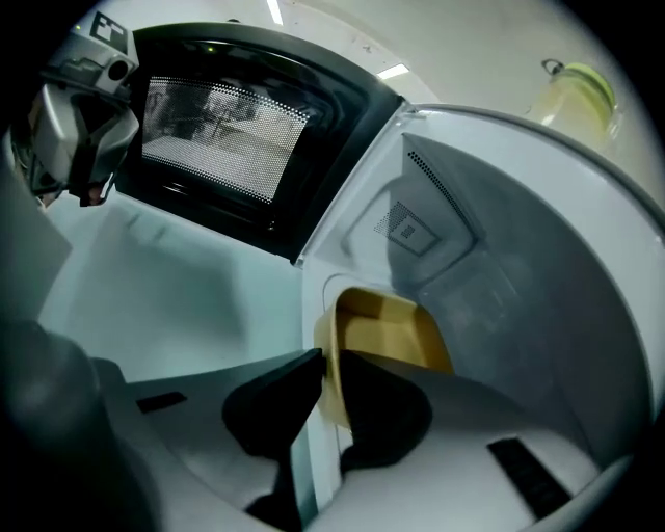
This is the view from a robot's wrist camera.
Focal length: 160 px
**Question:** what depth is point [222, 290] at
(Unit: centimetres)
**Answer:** Estimated at 17.1 centimetres.

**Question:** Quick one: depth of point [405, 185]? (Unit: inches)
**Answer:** It's 5.7 inches away.

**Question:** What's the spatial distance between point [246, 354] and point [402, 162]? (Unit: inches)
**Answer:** Roughly 9.9 inches.

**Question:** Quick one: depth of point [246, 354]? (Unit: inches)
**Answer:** Looks like 5.7 inches.

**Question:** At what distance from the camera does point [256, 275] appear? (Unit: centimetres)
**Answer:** The depth is 20.9 centimetres.

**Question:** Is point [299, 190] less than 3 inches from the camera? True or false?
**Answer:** False

